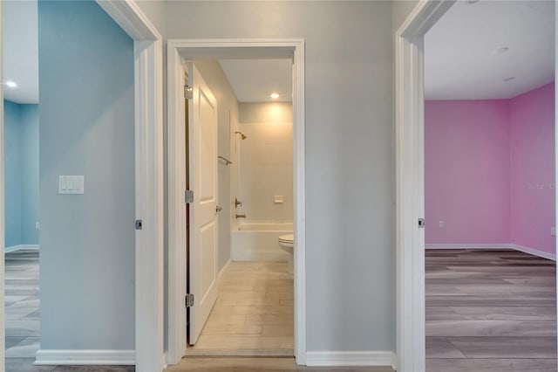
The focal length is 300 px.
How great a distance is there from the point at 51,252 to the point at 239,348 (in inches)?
52.5

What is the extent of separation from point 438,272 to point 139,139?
148 inches

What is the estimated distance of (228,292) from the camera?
3.06 metres

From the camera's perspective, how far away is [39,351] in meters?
1.85

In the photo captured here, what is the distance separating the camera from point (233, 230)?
4414mm

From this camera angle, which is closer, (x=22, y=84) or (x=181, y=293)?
(x=181, y=293)

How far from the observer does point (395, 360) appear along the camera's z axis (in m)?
1.77

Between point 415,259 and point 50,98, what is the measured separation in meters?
2.38

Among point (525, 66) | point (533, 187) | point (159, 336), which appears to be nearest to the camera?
point (159, 336)

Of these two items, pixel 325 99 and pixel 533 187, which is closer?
pixel 325 99

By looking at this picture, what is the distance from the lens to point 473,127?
5.04 m

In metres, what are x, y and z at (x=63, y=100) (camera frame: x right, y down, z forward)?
(-1.33, -0.52, 1.83)

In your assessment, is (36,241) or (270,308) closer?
(270,308)

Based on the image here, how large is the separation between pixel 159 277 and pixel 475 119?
546cm

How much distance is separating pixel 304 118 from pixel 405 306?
124 centimetres

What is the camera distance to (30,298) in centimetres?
288

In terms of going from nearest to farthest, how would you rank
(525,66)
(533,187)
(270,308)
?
(270,308) < (525,66) < (533,187)

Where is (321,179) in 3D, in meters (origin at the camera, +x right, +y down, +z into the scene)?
(0.26, -0.04, 1.85)

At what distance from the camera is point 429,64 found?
11.9 ft

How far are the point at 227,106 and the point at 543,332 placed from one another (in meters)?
3.84

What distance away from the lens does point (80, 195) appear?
1.84 meters

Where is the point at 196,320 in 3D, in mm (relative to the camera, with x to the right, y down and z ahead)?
(-573, 937, 2070)

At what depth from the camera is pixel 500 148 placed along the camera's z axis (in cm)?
499
